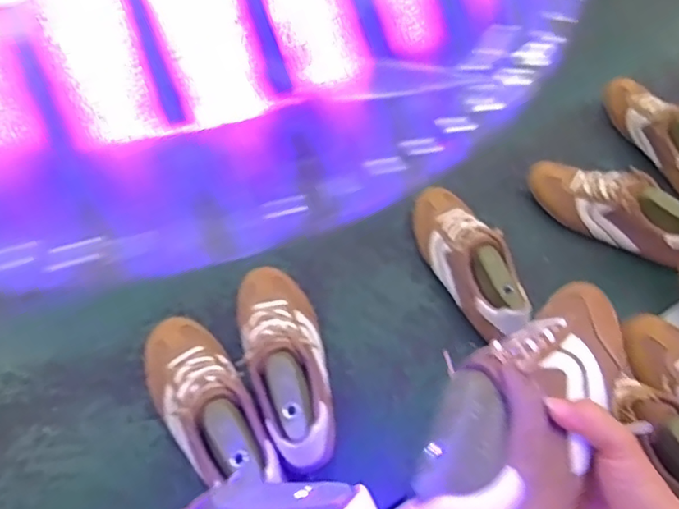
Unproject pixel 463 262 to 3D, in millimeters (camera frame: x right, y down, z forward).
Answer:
(167, 10, 737)

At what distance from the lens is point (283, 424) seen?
24.74 inches

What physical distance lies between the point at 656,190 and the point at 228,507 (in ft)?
2.34

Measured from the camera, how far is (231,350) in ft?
2.52

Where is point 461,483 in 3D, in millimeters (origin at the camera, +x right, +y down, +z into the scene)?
(78, 144, 359)

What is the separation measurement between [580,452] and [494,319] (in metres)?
0.34

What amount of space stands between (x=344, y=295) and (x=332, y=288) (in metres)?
0.02

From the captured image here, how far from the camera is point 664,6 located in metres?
1.18

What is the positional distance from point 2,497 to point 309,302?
0.39m

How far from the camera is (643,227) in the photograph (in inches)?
30.09

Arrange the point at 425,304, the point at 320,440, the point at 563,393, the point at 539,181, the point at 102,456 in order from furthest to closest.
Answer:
the point at 539,181
the point at 425,304
the point at 102,456
the point at 320,440
the point at 563,393

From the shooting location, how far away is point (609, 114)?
3.134ft

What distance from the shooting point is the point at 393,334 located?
77.9 centimetres

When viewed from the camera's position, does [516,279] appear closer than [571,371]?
No

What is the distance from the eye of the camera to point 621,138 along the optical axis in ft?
3.10

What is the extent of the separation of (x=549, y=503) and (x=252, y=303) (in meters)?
0.49

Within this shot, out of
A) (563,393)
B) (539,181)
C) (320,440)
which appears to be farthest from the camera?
(539,181)

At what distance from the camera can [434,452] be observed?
0.37 metres

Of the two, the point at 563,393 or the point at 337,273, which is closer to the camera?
the point at 563,393

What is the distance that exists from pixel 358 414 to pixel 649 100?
0.71m

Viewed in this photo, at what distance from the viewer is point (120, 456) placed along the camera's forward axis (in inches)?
27.97

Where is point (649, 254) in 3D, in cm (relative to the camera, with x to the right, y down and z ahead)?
(45.1, 0.0, 77.6)

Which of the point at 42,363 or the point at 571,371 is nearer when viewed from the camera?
the point at 571,371
